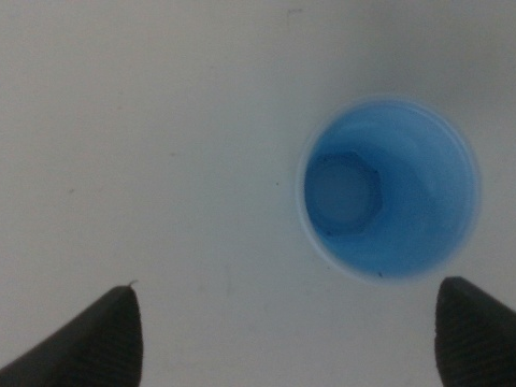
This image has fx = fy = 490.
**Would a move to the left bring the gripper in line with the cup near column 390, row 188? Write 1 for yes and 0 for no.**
0

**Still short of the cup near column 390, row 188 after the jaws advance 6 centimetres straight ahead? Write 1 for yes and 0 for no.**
1

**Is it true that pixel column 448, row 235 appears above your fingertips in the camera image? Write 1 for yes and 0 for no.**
1

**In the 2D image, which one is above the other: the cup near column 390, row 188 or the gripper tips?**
the cup near column 390, row 188

